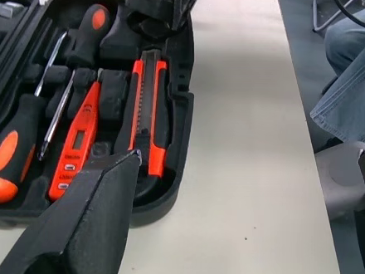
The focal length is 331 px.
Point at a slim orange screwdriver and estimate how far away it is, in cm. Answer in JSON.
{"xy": [75, 144], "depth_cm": 22.2}
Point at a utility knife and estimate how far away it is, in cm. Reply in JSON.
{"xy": [151, 114], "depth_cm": 24.3}
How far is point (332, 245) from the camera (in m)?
0.218
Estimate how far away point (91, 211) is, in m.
0.067
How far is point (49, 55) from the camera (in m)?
0.284
